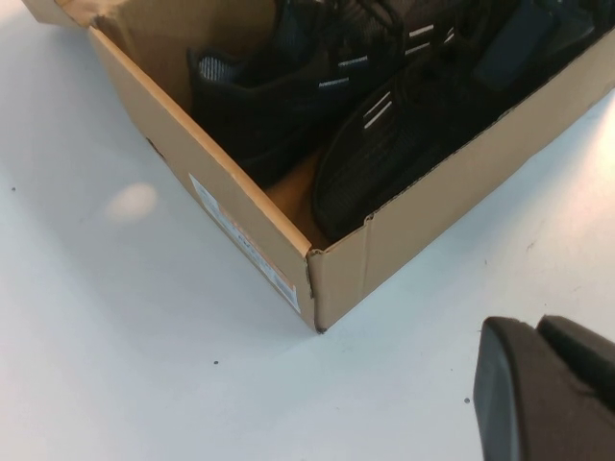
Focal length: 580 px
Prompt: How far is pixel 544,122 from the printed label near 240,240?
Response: approx. 20.9 cm

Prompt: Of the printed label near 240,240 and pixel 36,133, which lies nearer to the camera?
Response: the printed label near 240,240

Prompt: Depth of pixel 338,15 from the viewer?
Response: approx. 38.6 cm

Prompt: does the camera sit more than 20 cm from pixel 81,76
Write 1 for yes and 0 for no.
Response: 1

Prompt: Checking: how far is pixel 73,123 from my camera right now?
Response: approx. 48.5 cm

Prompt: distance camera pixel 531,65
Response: approx. 35.5 cm

